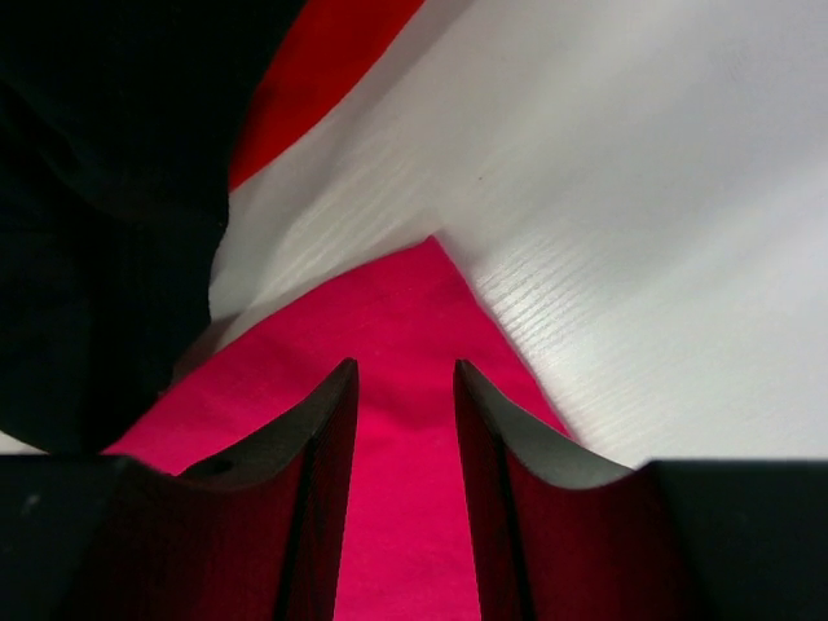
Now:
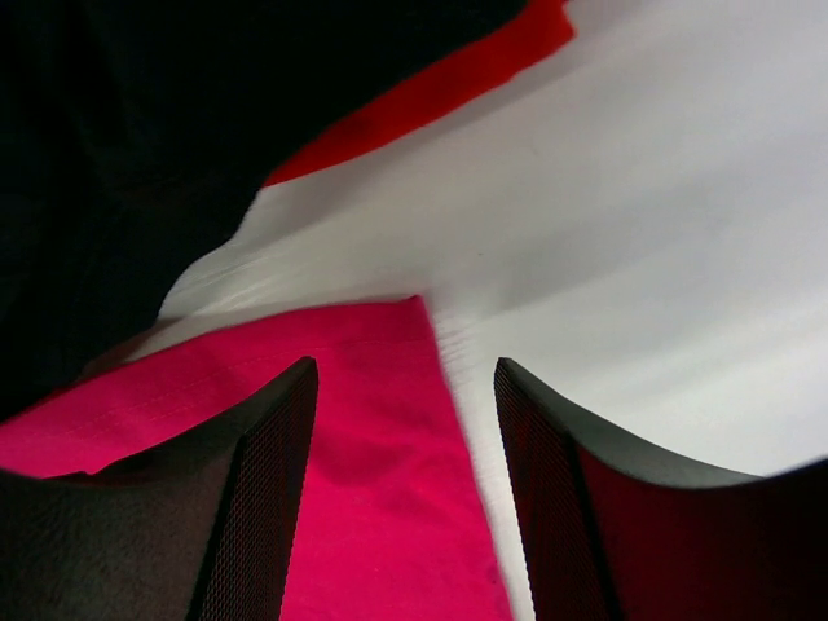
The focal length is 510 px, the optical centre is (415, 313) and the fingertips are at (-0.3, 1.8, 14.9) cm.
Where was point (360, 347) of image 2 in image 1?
[393, 298]
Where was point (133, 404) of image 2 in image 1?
[221, 394]
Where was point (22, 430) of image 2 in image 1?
[145, 430]
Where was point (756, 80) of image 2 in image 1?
out of view
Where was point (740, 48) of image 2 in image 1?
out of view
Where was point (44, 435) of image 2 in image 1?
[162, 432]
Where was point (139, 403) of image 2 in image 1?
[224, 392]
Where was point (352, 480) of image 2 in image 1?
[424, 425]
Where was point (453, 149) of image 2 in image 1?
[420, 83]
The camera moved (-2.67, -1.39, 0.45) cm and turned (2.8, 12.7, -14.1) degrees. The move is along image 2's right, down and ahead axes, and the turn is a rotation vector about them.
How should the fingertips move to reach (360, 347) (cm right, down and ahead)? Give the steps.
In image 1: (393, 298)
Lens distortion: small
Corrected for the turn = (393, 298) rotated by (-2.8, -12.7, 14.1) degrees = (279, 303)
Shift in x = 279 - 360 = -81 px
Pixels from centre = 279 - 415 = -136 px
Depth = (focal length * move right - pixels from centre * move ahead) / shift = (510 * (-2.67) - (-136) * 0.45) / (-81) = (-1361.7 - (-61.2)) / (-81) = -1300.5 / (-81) = 16.1 cm
Right of the camera = (x - centre x) * depth / focal length = (360 - 415) * 16.1 / 510 = -1.7 cm
Down from the camera = (y - centre y) * depth / focal length = (347 - 313) * 16.1 / 510 = 1.1 cm
Offset = (right, down, depth) - fingertips = (-1.7, 1.1, 16.1) - (-0.3, 1.8, 14.9) = (-1.4, -0.7, 1.2) cm
Would closing now pinch that exact spot? maybe
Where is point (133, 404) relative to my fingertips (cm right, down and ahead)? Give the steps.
In image 1: (221, 394)
Lens distortion: small
Corrected for the turn = (221, 394) rotated by (-2.8, -12.7, 14.1) degrees = (56, 360)
Shift in x = 56 - 133 = -77 px
Pixels from centre = 56 - 415 = -359 px
Depth = (focal length * move right - pixels from centre * move ahead) / shift = (510 * (-2.67) - (-359) * 0.45) / (-77) = (-1361.7 - (-161.55)) / (-77) = -1200.15 / (-77) = 15.6 cm
Right of the camera = (x - centre x) * depth / focal length = (133 - 415) * 15.6 / 510 = -8.6 cm
Down from the camera = (y - centre y) * depth / focal length = (404 - 313) * 15.6 / 510 = 2.8 cm
Offset = (right, down, depth) - fingertips = (-8.6, 2.8, 15.6) - (-0.3, 1.8, 14.9) = (-8.3, 1.0, 0.7) cm
Would closing now pinch that exact spot? no
